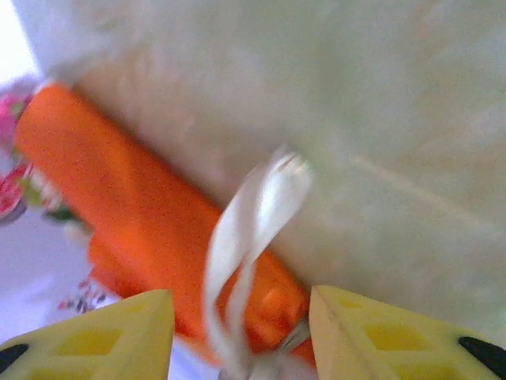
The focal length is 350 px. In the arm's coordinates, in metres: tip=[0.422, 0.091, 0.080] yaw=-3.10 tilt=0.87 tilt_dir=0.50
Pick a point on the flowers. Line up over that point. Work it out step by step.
Flowers: pixel (0, 123)
Spot straight below the gripper: (375, 176)
Offset right in the image ≈ -0.258 m
Offset up in the image ≈ -0.069 m, after correcting for the viewing angle (in raw pixels, the point is above the landing spot)
Image right, in the arm's axes = (cos(yaw), sin(yaw)) = (cos(-3.10), sin(-3.10)) = (-0.999, -0.042)
Image up, in the arm's axes = (-sin(yaw), cos(yaw)) = (0.042, -0.999)
Move = offset right × image right + offset up × image up = -0.258 × (-0.999, -0.042) + (-0.069) × (0.042, -0.999) = (0.255, 0.080) m
Target = tip + move = (0.422, 0.091) + (0.255, 0.080) = (0.677, 0.171) m
Length of the move = √(0.255² + 0.080²) = 0.267 m
Lined up before moving (within 0.02 m)? 0.267 ≥ 0.02, so no
